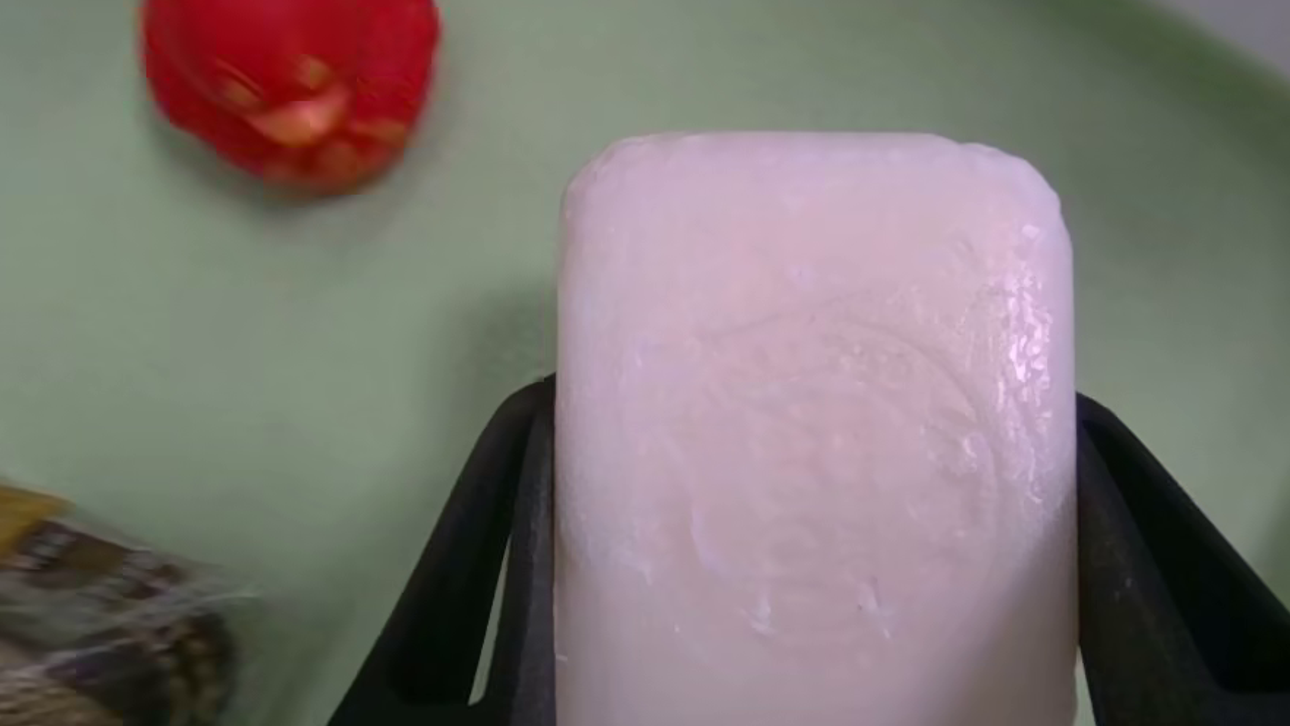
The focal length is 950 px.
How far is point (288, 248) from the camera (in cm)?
16.1
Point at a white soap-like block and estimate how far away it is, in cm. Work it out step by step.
Position in the image: (811, 499)
Edge pixels: (555, 511), (1075, 511)
Span in the image = 1075 − 555 = 520 px
Physical span ≈ 6.2 cm
Depth = focal length × physical span ÷ span in the image = 950 × 6.2 ÷ 520 = 11.3 cm
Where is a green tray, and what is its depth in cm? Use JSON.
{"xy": [1185, 207], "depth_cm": 17.0}
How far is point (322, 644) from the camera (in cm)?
15.4
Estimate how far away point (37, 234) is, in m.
0.159
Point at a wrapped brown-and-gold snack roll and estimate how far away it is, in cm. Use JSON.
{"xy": [31, 706], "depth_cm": 12.0}
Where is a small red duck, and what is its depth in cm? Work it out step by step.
Position in the image: (291, 49)
Edge pixels: (141, 54), (435, 54)
Span in the image = 435 − 141 = 294 px
Physical span ≈ 4.3 cm
Depth = focal length × physical span ÷ span in the image = 950 × 4.3 ÷ 294 = 13.9 cm
